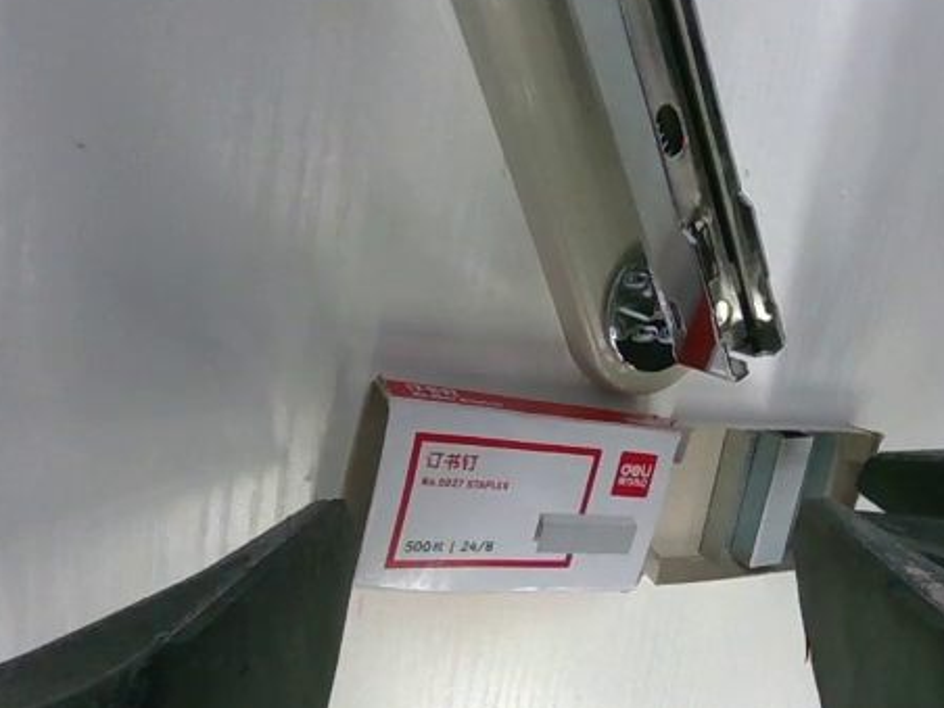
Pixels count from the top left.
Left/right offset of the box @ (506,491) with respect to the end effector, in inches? Left by 0.5 in.
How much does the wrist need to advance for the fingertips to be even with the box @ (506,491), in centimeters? About 1.8 cm.
